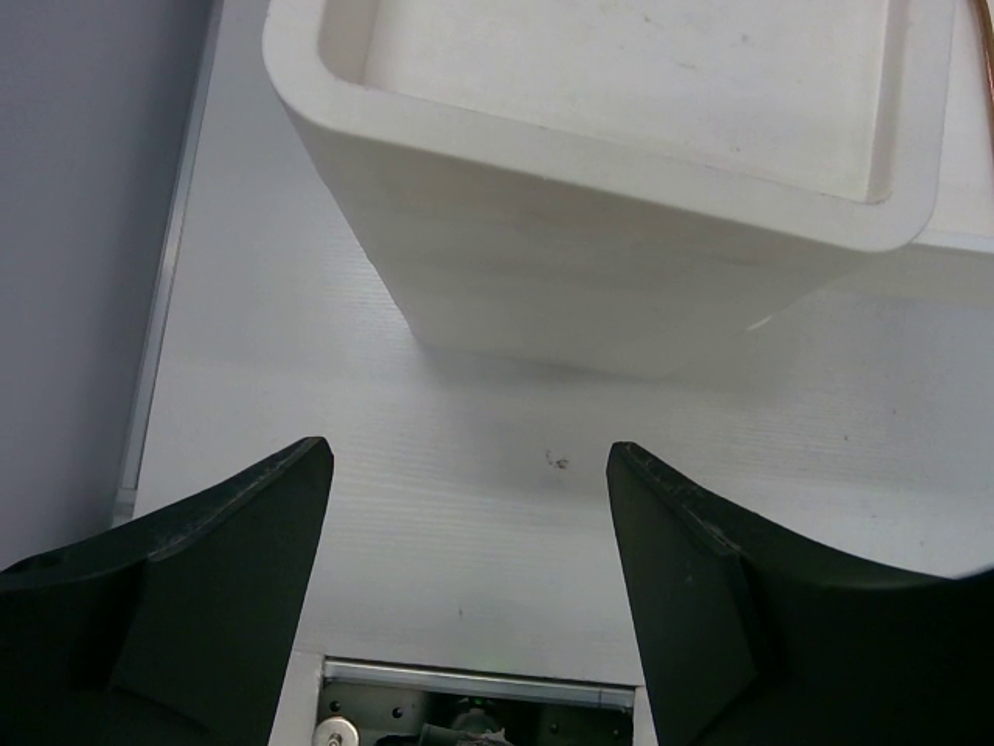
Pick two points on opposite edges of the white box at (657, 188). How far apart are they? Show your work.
Physical size ≈ 17.9 cm
Edge pixels: (330, 188), (935, 188)
Size in pixels = 935 − 330 = 605 px
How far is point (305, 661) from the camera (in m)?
0.386
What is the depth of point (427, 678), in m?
0.389
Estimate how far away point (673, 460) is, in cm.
40.5
